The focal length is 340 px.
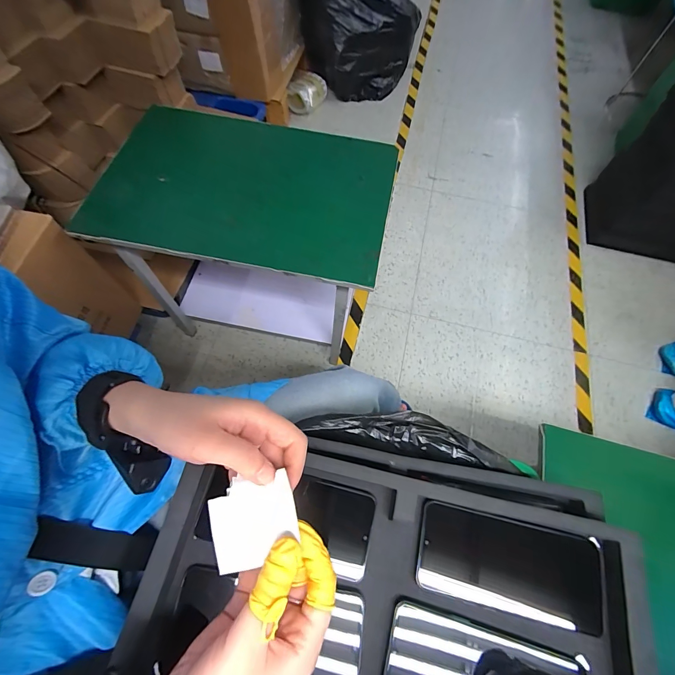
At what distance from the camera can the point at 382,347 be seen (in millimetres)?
1100

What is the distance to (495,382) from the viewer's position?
107.4cm

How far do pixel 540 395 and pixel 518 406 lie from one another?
0.288ft

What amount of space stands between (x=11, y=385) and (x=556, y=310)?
4.626 ft

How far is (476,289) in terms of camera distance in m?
1.202

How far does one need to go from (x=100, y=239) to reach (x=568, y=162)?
180.8 centimetres

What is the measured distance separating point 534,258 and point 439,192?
460 mm

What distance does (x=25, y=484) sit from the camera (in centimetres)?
25.5

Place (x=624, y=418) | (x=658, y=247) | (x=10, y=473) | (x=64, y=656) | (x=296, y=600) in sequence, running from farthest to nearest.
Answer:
(x=658, y=247) → (x=624, y=418) → (x=64, y=656) → (x=10, y=473) → (x=296, y=600)

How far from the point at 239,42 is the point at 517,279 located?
53.08 inches

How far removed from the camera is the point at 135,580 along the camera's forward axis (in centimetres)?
36.9

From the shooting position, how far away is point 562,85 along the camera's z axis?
1811mm

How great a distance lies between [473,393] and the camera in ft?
3.470

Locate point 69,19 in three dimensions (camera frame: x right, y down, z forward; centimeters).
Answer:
(-57.6, -68.4, 72.7)

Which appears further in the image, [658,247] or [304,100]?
[304,100]

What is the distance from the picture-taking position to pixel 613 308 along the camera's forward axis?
1251mm

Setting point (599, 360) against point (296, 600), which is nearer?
point (296, 600)

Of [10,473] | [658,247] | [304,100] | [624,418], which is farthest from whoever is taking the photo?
[304,100]

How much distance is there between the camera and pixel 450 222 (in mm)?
1327

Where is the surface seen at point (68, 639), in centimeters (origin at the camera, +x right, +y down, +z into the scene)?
(-25.1, 28.2, 31.5)

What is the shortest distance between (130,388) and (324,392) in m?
0.276

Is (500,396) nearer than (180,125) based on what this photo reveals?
No

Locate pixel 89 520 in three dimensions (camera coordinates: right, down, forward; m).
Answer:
(-0.252, 0.186, 0.344)
